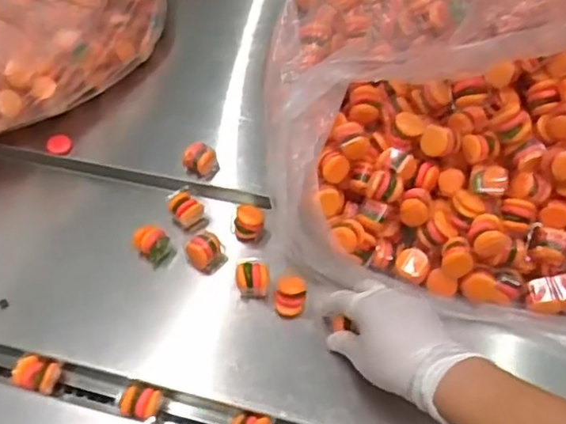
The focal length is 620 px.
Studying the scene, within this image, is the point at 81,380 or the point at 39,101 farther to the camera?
the point at 39,101

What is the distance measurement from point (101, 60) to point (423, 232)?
0.436m

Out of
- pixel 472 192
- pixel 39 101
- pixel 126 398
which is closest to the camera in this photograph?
pixel 126 398

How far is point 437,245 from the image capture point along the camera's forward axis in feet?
1.978

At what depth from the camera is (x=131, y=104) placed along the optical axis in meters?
0.815

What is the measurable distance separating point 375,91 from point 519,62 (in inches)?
5.61

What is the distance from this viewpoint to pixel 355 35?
65.5cm

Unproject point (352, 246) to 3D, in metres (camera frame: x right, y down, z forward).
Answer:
(0.065, 0.032, 0.583)

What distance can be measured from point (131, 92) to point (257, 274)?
343 millimetres

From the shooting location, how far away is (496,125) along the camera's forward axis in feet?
1.981

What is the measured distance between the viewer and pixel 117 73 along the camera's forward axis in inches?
30.47

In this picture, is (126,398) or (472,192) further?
(472,192)

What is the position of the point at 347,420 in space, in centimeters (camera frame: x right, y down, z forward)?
(5.5, 17.8, 53.4)

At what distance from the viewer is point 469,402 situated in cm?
44.3

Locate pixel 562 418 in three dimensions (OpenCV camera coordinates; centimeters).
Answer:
(18.3, 13.5, 41.2)

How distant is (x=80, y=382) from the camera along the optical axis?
0.586 metres

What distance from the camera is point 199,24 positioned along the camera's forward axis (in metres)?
1.304

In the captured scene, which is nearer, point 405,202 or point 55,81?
point 405,202

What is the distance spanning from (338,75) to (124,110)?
0.334 m

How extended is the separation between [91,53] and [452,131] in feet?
1.399

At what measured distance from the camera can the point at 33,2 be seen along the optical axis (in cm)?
70.7

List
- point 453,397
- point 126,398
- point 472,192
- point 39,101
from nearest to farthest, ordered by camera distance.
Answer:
point 453,397
point 126,398
point 472,192
point 39,101

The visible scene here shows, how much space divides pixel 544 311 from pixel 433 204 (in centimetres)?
14.3
